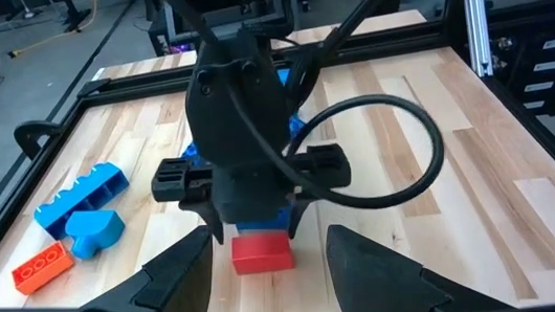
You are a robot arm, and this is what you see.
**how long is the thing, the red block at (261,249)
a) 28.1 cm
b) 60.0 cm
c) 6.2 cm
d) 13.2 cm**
c

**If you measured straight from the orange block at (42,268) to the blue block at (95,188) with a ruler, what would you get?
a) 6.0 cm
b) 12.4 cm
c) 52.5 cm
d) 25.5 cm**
b

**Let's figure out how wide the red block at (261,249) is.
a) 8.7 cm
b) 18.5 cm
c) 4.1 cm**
c

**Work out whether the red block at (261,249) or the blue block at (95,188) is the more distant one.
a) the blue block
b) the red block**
a

